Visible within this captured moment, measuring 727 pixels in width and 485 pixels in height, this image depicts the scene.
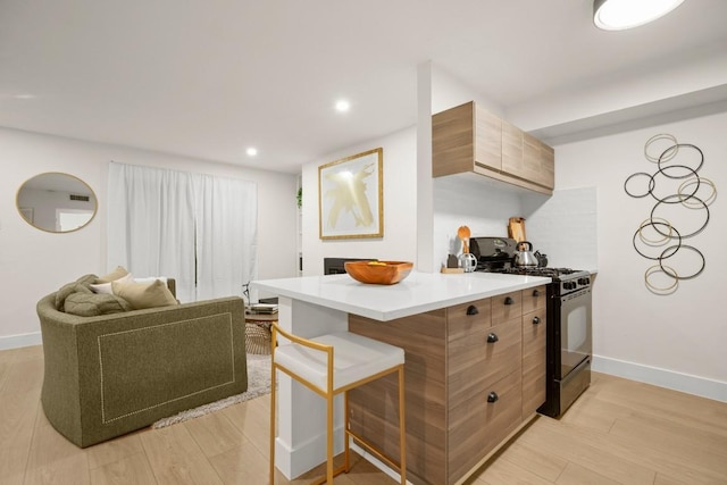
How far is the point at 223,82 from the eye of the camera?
8.80 feet

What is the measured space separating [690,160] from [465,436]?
2731 millimetres

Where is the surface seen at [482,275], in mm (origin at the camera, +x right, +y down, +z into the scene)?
(797, 221, 2178)

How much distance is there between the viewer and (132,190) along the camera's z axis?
436 cm

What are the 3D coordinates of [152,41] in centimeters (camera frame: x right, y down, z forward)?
(-138, -132, 212)

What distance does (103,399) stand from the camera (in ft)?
6.15

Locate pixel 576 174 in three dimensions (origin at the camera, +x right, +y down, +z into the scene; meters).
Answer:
(2.00, -0.64, 3.05)

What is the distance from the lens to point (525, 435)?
1.91 metres

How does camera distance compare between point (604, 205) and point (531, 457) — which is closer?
point (531, 457)

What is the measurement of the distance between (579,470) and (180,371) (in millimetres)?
2388

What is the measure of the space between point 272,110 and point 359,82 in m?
1.05

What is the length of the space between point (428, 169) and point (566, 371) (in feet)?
5.47

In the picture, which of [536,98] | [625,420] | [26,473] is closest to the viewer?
[26,473]

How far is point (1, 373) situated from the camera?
2.86 metres

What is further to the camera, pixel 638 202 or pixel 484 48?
pixel 638 202

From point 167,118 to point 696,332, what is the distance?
5.09 meters

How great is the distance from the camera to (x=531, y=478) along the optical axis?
5.10 ft

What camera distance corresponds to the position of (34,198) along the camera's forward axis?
3.74 m

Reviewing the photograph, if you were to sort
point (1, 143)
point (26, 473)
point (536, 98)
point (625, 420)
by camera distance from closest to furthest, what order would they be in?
point (26, 473)
point (625, 420)
point (536, 98)
point (1, 143)

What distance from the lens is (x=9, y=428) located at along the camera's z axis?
78.3 inches

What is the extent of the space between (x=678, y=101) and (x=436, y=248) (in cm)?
206

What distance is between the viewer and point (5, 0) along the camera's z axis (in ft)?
5.75

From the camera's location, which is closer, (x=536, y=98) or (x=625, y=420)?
(x=625, y=420)
